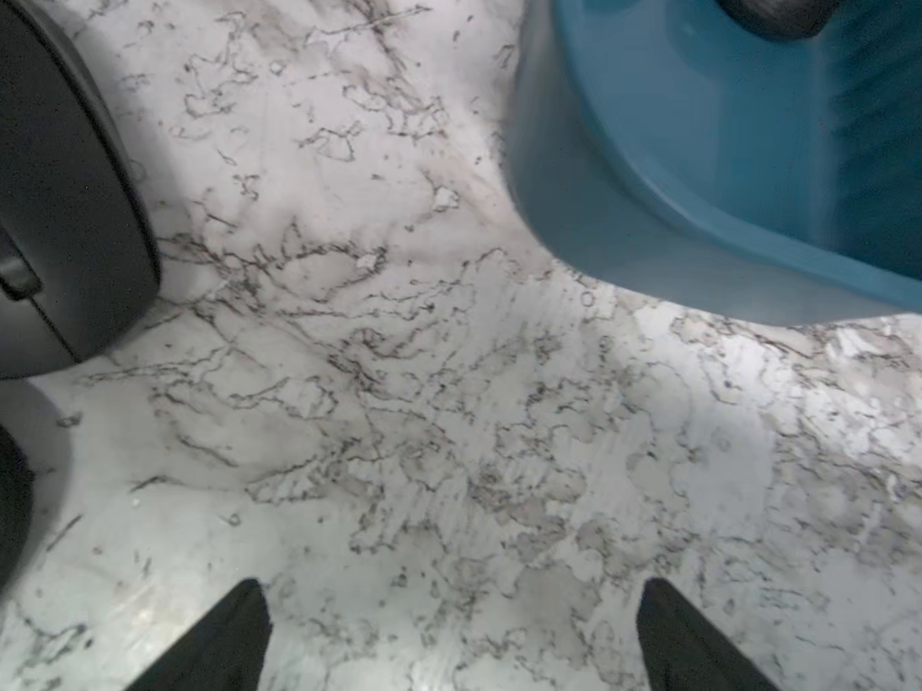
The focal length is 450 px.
<question>Suppose a robot must pull the dark blue bin @ (847,173), not push it, so it ends up further off-centre in the image. Which side of the dark blue bin @ (847,173) should the gripper hold, left or right?</question>
<answer>Right.</answer>
<question>After turning this image 90 degrees to the left, is the dark blue bin @ (847,173) in the bottom or top half?</question>
<answer>Top.</answer>
